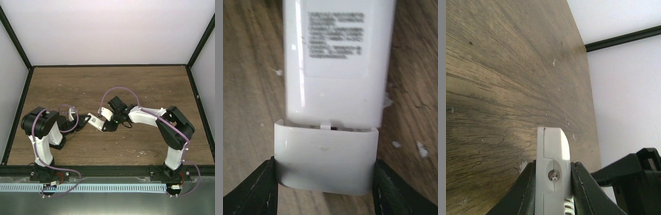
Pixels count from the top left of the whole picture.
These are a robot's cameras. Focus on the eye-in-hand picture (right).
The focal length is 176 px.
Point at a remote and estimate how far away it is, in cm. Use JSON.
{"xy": [552, 147], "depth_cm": 8.2}
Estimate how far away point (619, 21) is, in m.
0.693
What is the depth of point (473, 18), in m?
0.125
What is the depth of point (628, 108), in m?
0.748
